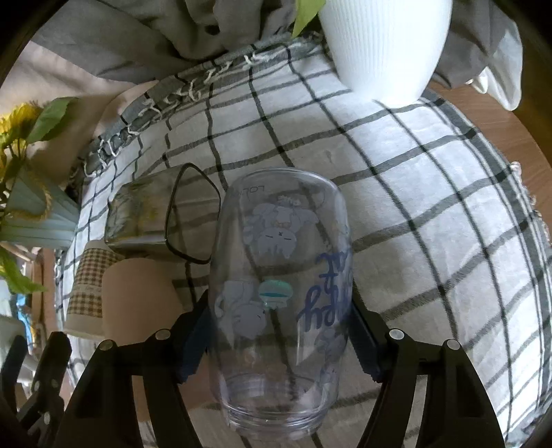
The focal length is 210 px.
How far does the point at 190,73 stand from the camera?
0.231m

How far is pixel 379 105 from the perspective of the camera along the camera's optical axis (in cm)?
17.3

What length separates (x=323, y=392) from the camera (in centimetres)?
7.3

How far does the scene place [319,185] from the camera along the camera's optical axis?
96 millimetres

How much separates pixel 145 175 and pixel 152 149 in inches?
1.68

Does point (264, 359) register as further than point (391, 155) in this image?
No

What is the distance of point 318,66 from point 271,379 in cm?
32.4

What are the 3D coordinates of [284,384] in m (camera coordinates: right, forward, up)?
(0.003, 0.069, -0.058)

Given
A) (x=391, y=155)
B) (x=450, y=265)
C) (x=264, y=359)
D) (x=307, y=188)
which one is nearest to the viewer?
(x=264, y=359)

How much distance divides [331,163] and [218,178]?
0.101 meters

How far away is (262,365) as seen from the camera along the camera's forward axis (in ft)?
0.231

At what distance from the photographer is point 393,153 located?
153mm

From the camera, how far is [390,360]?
0.202ft

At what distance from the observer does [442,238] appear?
12.2 centimetres

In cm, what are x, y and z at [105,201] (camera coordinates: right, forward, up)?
(-25.9, 23.7, 5.2)

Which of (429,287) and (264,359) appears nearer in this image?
(264,359)

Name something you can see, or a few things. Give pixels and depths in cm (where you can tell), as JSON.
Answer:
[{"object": "clear printed glass cup", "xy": [279, 275]}, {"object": "checked cloth", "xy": [413, 207], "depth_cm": 13.6}]

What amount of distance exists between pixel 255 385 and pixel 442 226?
0.158 metres
